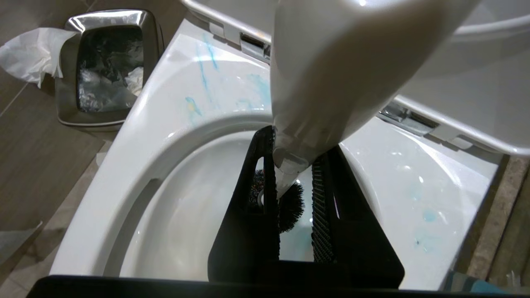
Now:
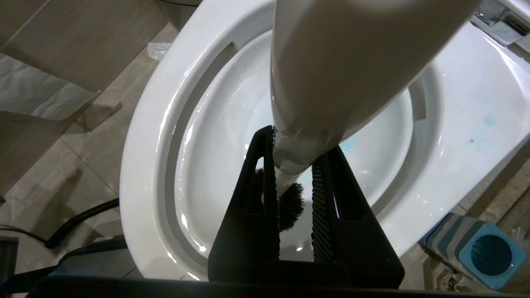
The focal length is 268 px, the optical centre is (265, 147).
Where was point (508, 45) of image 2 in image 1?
[424, 135]
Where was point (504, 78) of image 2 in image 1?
[430, 167]
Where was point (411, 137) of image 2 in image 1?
hidden
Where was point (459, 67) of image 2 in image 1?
[383, 166]
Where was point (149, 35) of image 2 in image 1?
[95, 148]
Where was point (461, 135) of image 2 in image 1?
[406, 238]
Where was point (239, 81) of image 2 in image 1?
[174, 205]
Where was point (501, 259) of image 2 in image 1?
out of view
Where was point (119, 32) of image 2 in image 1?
[60, 155]
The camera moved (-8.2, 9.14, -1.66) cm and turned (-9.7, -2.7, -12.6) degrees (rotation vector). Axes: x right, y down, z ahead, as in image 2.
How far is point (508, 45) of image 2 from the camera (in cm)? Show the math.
Match in image 1: (424, 135)
Lens distortion: small
With the camera's turn undone = (424, 135) rotated by (9.7, 2.7, 12.6) degrees = (447, 126)
Parallax in y = 126 - 45 = 81 px
Pixels from centre = 126 - 147 = -21 px
Depth = (focal length * move down - pixels from centre * move ahead) / parallax = (268 * 9.14 - (-21) * (-1.66)) / 81 = (2449.52 - 34.86) / 81 = 2414.66 / 81 = 29.8 cm
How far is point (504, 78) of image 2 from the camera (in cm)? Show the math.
Match in image 1: (430, 167)
Lens distortion: small
With the camera's turn undone = (430, 167) rotated by (9.7, 2.7, 12.6) degrees = (443, 160)
Parallax in y = 160 - 78 = 82 px
Pixels from centre = 160 - 147 = 13 px
Depth = (focal length * move down - pixels from centre * move ahead) / parallax = (268 * 9.14 - 13 * (-1.66)) / 82 = (2449.52 - (-21.58)) / 82 = 2471.1 / 82 = 30.1 cm
